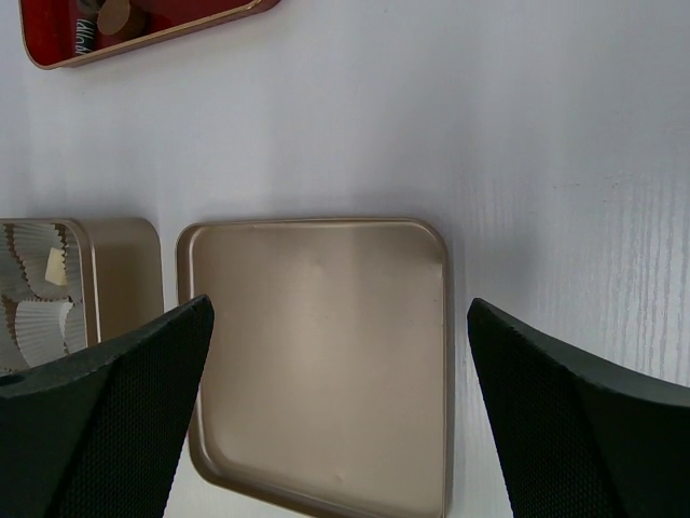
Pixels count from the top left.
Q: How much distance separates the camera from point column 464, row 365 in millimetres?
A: 227mm.
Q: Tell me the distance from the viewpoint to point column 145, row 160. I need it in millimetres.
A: 311mm.
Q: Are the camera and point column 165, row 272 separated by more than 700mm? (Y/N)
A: N.
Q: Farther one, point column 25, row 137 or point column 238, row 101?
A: Point column 25, row 137.
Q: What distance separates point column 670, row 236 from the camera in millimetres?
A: 183mm.
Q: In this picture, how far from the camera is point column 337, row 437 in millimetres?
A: 264mm.
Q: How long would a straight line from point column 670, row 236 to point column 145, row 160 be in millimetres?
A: 324mm.
